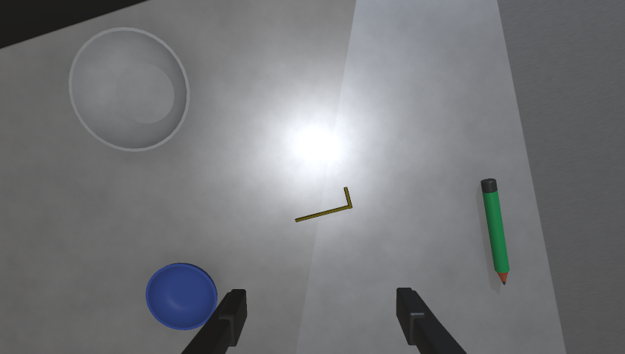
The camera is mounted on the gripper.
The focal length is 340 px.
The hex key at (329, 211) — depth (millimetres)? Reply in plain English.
Around 382 mm.
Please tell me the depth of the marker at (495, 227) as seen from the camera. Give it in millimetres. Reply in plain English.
About 373 mm from the camera.
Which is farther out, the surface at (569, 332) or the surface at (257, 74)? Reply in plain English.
That's the surface at (569, 332).
